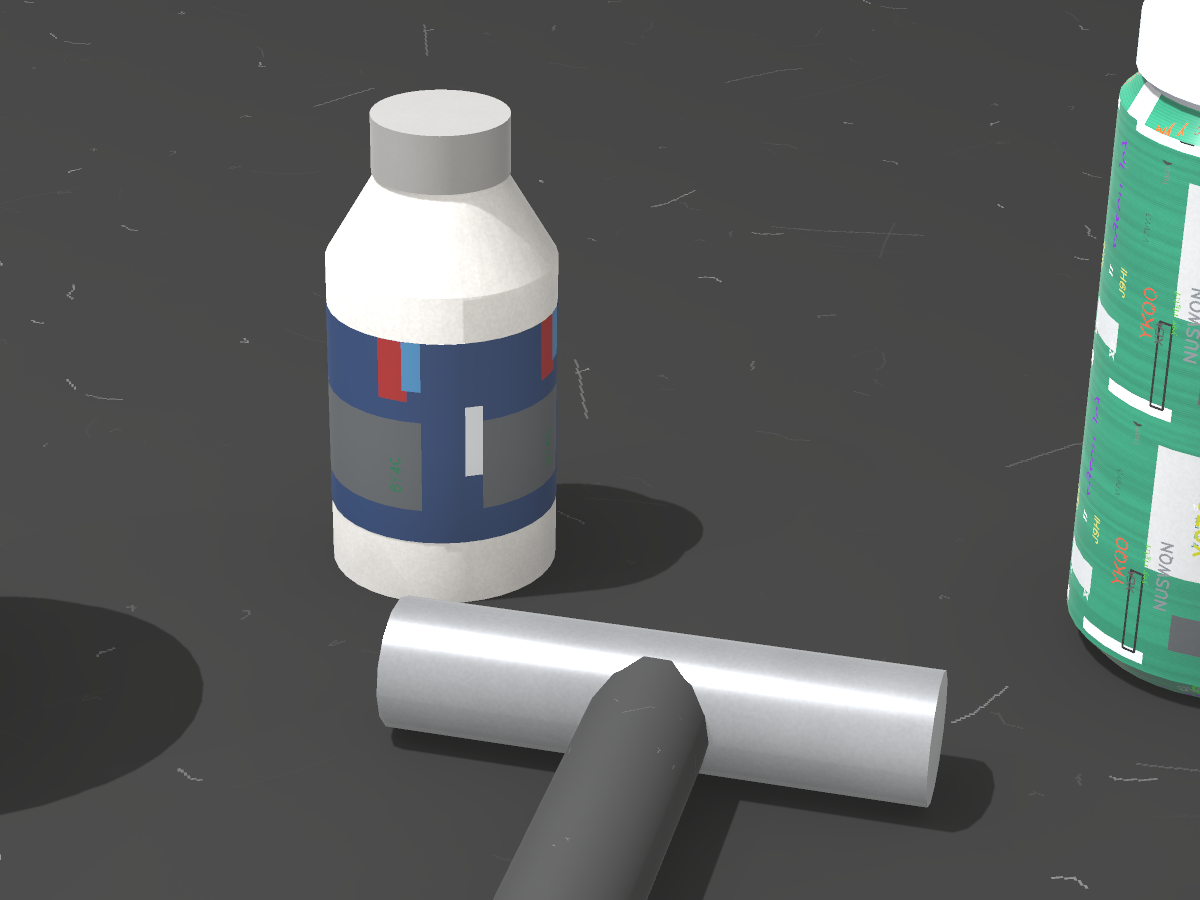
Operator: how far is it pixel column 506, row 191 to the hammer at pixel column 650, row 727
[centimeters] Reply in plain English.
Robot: 13.1 cm or so.
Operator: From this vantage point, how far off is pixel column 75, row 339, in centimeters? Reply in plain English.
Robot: Close to 72.9 cm.
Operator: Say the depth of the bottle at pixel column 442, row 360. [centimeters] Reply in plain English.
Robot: 57.8 cm, roughly.
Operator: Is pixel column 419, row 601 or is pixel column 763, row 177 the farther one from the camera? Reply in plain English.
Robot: Probably pixel column 763, row 177.
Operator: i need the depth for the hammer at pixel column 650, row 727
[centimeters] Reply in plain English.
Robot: 51.3 cm or so.
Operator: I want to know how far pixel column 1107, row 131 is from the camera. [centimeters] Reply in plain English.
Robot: 89.2 cm or so.
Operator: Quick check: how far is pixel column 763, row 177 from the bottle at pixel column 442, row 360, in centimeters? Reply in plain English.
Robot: Around 29.1 cm.
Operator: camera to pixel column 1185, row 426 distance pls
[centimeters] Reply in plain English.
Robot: It's 54.4 cm away.
